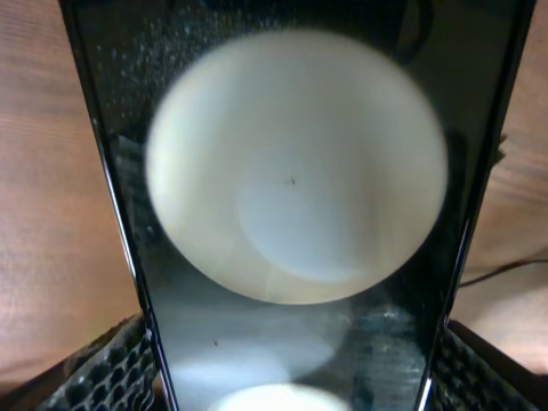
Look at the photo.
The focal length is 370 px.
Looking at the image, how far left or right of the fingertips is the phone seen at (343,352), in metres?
right: 0.011 metres
